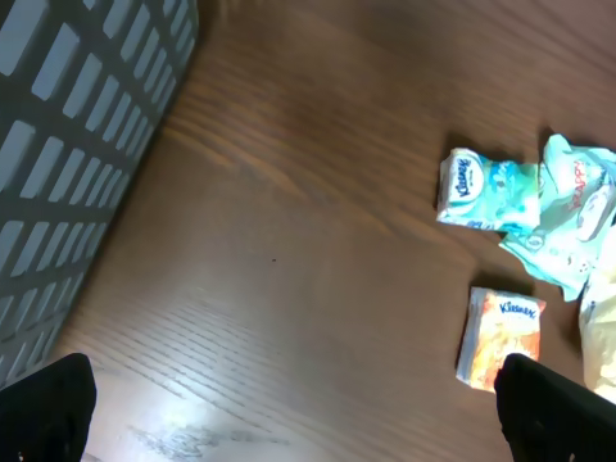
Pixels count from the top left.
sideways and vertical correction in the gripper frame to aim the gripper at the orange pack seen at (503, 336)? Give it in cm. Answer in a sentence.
The alignment correction needed for the orange pack seen at (503, 336) in the gripper's frame is 15.5cm right and 13.1cm down.
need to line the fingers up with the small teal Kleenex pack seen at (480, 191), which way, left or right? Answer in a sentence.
To grasp the small teal Kleenex pack seen at (480, 191), the jaws have to slide right.
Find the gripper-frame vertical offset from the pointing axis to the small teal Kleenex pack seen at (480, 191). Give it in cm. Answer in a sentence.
The up/down offset of the small teal Kleenex pack seen at (480, 191) from the tool axis, in the gripper frame, is 3.5cm down.
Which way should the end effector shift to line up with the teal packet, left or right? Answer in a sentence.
To grasp the teal packet, the jaws have to slide right.
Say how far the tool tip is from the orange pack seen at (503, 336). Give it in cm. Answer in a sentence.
The straight-line distance between the gripper tips and the orange pack seen at (503, 336) is 26.4cm.
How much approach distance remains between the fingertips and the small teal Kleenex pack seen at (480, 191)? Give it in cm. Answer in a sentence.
The fingertips would come level with the small teal Kleenex pack seen at (480, 191) after a forward move of 21.5cm.
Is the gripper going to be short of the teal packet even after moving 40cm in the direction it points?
No.
